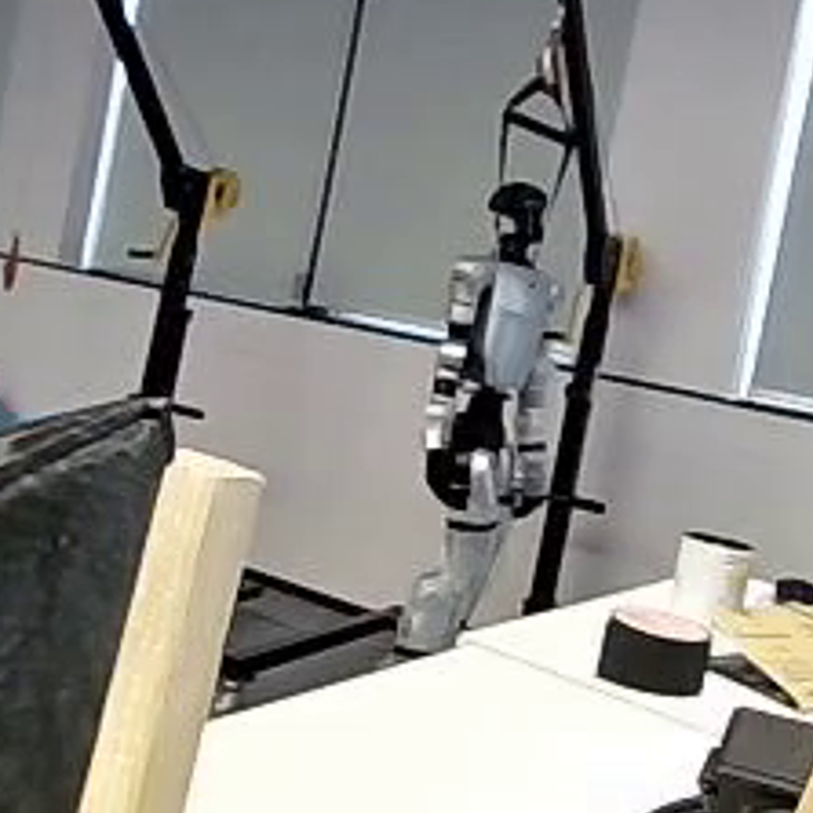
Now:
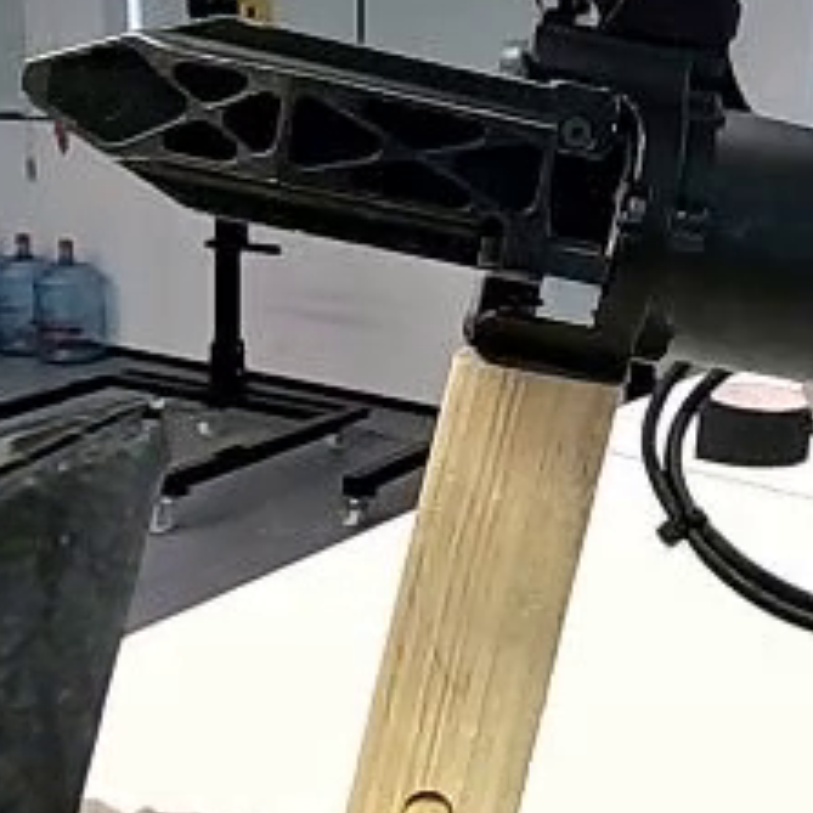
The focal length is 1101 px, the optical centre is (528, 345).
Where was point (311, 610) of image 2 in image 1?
[198, 788]
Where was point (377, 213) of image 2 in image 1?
moved
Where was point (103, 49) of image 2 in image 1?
moved
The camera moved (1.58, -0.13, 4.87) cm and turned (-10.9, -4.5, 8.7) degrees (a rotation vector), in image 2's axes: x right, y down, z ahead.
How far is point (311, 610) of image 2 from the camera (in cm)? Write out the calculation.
In image 1: (198, 788)
Lens distortion: small
Corrected for the turn = (198, 788) rotated by (10.9, 4.5, -8.7) degrees = (356, 589)
Disparity in x = 356 - 311 = 45 px
Pixels from centre = 356 - 528 = -172 px
Depth = (focal length * move right - pixels from centre * move ahead) / disparity = (1101 * 1.58 - (-172) * 4.87) / 45 = (1739.58 - (-837.64)) / 45 = 2577.22 / 45 = 57.3 cm
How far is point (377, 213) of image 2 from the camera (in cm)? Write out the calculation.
In image 1: it moved, so can't triangulate
Estimated depth ≈ 15.7 cm
